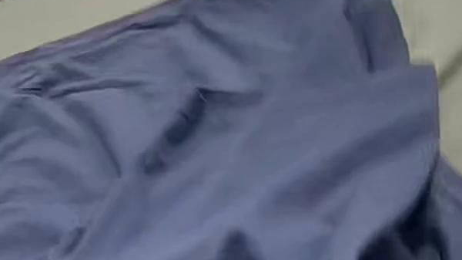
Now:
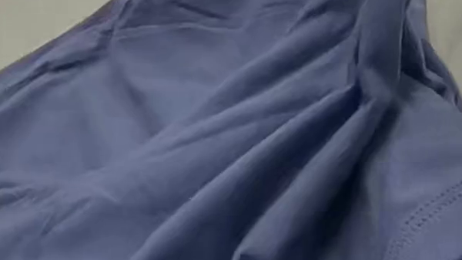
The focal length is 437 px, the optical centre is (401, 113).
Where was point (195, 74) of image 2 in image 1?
[258, 22]
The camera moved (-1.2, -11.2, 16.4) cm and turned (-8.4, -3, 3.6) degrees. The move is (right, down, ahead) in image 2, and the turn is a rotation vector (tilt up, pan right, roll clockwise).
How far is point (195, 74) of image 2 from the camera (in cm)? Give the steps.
Match in image 1: (258, 22)
Lens distortion: too large to triangulate
Estimated depth ≈ 21.1 cm
